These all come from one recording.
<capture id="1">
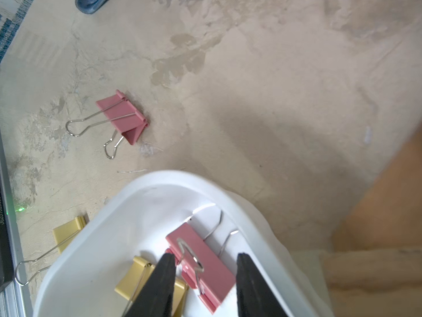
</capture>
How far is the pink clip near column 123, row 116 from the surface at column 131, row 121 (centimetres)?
0.8 cm.
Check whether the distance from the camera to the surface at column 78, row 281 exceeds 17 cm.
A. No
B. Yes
A
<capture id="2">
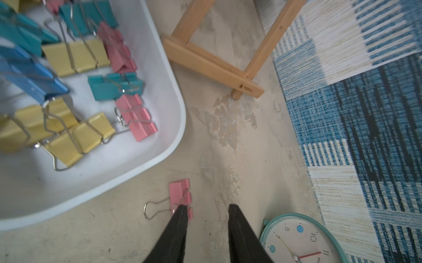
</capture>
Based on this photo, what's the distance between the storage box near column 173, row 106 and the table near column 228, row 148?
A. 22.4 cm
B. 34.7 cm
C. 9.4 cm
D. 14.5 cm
D
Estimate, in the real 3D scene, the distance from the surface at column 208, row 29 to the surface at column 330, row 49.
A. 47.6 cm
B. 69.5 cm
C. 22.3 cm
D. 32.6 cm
D
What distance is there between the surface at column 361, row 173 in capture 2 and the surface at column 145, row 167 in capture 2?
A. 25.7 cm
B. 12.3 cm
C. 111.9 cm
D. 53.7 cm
D
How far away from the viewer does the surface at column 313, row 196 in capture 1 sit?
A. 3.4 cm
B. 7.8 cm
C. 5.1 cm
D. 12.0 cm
D
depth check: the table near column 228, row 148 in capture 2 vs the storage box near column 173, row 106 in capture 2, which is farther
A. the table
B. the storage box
A
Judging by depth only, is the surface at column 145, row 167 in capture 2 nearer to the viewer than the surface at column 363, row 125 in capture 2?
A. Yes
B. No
A
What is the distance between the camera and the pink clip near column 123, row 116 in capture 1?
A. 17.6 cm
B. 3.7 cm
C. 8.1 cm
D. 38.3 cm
A
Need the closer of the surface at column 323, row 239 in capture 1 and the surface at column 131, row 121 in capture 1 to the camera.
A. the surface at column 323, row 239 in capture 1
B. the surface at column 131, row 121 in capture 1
A
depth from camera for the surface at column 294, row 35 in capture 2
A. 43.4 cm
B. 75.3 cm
A
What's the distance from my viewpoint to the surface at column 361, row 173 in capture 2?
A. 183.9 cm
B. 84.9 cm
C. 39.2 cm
C
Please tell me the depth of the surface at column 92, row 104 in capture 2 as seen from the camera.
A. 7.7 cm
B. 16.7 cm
B
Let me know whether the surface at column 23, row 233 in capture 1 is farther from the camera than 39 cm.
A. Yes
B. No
B
